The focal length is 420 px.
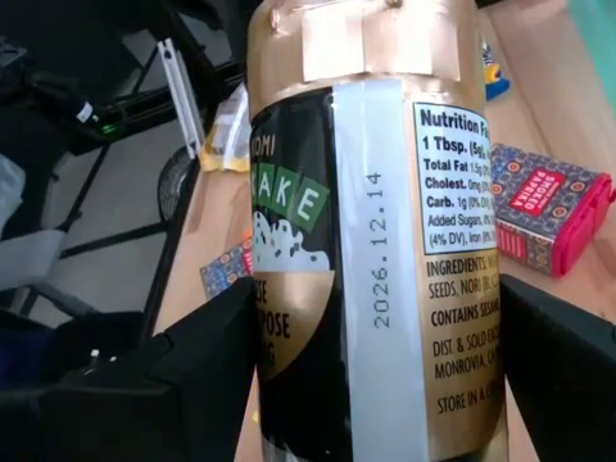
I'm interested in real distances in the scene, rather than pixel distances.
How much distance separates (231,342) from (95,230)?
242.7 cm

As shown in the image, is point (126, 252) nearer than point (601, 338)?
No

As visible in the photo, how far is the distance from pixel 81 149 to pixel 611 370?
78.0cm

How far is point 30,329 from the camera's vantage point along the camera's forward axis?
860 millimetres

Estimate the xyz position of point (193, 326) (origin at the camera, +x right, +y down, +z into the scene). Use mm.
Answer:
(-21, 18, 79)

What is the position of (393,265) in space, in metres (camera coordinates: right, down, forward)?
(0.016, 0.006, 0.075)

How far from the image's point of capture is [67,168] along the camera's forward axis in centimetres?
284.8

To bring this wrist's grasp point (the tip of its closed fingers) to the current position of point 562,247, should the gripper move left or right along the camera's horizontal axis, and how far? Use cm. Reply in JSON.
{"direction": "right", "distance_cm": 13.3}

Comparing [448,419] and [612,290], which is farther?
[612,290]

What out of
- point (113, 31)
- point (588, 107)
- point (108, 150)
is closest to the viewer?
point (588, 107)

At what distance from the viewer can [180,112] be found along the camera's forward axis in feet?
1.81

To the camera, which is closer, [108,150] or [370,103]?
[370,103]

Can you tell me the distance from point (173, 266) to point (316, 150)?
39.4 cm

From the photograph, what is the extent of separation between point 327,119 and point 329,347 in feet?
0.14

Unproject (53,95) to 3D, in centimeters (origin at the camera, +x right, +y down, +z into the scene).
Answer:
(-36.1, -19.3, 62.2)

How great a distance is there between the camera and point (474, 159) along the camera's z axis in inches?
3.26

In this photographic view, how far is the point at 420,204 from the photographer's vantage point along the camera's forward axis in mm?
76

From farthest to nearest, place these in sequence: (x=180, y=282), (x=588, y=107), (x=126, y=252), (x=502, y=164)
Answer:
(x=126, y=252) > (x=180, y=282) > (x=588, y=107) > (x=502, y=164)

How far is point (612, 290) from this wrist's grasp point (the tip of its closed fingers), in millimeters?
223

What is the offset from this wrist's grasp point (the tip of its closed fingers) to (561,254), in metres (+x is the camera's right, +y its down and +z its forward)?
(0.135, -0.003, 0.133)

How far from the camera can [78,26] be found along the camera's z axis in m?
2.92

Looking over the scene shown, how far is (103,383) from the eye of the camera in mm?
60

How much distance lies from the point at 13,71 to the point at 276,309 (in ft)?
2.15

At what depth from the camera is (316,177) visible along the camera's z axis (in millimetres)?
79

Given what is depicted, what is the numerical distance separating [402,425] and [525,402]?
0.125ft

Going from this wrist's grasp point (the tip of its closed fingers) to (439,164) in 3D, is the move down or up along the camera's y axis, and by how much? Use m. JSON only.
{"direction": "up", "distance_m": 0.030}

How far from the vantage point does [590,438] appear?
70mm
